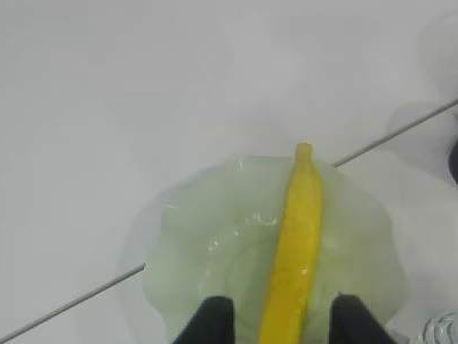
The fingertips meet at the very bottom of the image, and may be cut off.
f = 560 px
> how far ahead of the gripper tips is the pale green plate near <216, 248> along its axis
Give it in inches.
Around 14.7 in to go.
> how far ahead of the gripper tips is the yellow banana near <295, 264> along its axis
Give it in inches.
Around 13.2 in to go.
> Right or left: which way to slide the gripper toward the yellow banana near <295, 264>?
Right, no doubt.
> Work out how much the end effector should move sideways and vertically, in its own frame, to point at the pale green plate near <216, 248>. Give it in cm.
Go 5.7 cm to the left and 17.1 cm down.
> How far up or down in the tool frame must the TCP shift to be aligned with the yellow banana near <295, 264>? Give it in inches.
For the arm to point straight at the yellow banana near <295, 264>, its up/down shift in gripper coordinates is 6.6 in down.
